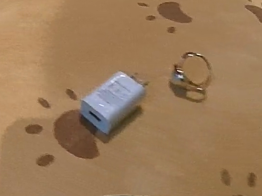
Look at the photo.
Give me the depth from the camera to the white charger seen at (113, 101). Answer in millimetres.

217 mm.

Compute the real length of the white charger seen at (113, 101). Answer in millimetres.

49 mm.

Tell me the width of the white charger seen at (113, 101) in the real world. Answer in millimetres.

31 mm.

